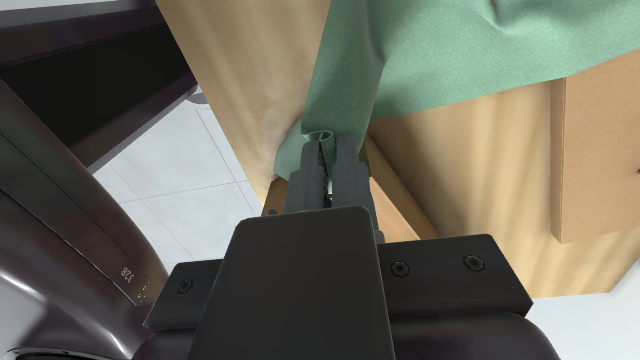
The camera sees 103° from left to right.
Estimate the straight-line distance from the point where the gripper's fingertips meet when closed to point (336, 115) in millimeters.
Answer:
34

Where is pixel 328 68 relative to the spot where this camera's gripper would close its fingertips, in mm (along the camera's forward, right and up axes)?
(12, -2, 60)

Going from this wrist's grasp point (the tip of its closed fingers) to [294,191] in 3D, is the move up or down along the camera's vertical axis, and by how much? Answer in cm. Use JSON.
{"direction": "down", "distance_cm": 1.9}

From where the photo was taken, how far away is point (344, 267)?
44mm

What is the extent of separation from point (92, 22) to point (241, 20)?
44.3 cm

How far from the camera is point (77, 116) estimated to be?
1.386 feet

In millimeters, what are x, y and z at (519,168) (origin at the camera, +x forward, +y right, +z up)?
(328, 256, 15)

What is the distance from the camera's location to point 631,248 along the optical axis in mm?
414

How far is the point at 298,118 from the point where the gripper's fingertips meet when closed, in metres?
0.154

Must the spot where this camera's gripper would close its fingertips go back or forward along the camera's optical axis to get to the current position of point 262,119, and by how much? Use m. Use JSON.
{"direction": "forward", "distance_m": 0.141}

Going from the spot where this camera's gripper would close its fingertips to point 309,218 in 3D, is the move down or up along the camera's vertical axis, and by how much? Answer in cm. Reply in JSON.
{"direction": "down", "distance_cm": 2.2}

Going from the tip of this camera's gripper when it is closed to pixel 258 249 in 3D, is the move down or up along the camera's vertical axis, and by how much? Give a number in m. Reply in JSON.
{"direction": "down", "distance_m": 0.028}

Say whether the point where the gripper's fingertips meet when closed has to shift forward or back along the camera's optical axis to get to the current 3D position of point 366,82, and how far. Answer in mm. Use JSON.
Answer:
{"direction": "forward", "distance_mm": 20}

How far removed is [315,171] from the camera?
0.125 m

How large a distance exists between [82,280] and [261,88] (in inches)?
8.66

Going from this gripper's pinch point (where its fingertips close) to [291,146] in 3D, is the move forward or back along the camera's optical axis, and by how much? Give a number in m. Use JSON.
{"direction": "forward", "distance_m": 0.117}

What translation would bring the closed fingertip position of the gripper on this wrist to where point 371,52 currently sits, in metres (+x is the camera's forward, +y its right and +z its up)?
(0.044, 0.033, 0.086)

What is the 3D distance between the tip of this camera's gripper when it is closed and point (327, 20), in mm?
89

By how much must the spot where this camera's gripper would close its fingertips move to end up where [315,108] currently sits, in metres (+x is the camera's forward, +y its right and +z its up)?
(0.014, -0.010, 0.034)

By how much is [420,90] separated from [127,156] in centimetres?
148.5
